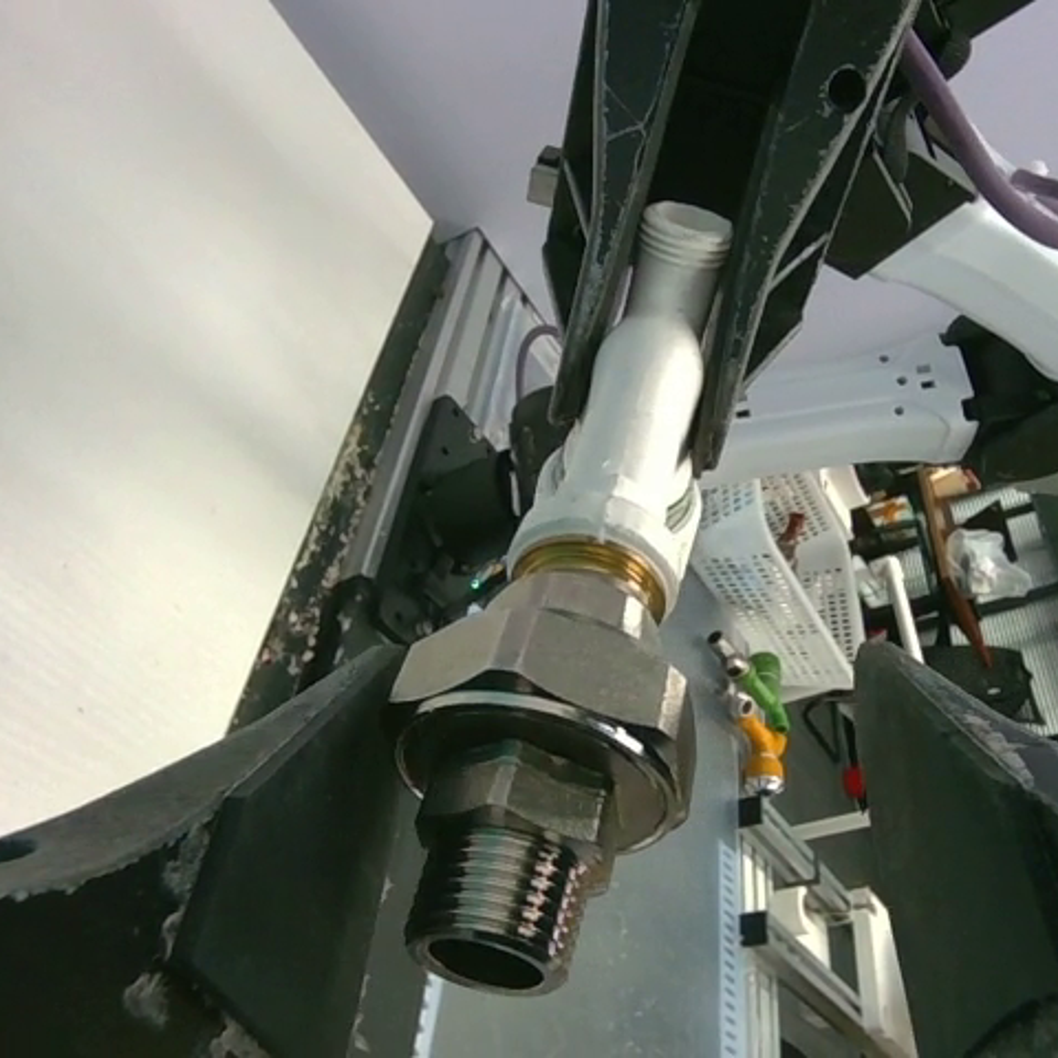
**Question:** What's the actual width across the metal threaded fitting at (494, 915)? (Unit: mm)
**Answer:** 19

